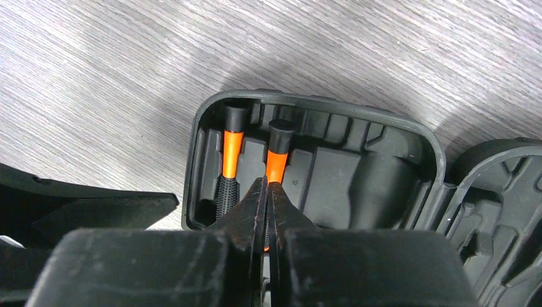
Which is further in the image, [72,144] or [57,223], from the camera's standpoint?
[72,144]

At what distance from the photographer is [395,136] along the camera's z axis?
0.161 metres

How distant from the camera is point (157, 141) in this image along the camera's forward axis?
21.3 cm

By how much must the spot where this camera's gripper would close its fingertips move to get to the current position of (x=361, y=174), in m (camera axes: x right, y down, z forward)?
(0.059, -0.004, 0.023)

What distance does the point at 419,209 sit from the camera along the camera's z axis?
0.156 m

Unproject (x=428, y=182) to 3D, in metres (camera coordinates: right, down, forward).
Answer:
(0.084, 0.015, 0.149)

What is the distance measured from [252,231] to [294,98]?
0.290 ft

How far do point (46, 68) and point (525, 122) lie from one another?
1.064ft

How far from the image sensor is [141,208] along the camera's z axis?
177 mm

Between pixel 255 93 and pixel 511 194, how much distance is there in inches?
6.29

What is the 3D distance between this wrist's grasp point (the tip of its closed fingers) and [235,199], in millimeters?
47

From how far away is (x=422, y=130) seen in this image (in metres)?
0.135

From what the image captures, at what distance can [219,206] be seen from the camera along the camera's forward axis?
0.190 metres

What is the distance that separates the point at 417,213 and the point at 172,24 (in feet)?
0.621

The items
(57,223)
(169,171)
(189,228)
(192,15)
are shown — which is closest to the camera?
(57,223)

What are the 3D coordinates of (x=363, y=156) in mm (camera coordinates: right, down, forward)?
(56, 1, 169)

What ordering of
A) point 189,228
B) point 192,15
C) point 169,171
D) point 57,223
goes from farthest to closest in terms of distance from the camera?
point 169,171, point 189,228, point 192,15, point 57,223

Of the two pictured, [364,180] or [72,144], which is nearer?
[364,180]

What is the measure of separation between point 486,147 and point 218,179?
0.156 m

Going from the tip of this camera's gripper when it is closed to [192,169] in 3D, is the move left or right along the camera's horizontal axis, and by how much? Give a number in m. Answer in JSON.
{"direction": "left", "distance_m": 0.048}

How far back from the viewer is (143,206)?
177mm

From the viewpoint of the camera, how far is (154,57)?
0.617 ft

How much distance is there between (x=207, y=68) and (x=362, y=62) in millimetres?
98

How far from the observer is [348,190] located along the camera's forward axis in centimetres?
17.7

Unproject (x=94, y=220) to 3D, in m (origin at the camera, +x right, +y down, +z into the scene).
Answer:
(-0.102, 0.038, 0.157)

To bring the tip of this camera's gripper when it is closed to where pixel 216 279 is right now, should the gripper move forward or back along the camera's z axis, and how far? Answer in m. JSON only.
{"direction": "back", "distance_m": 0.112}

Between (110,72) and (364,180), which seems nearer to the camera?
(364,180)
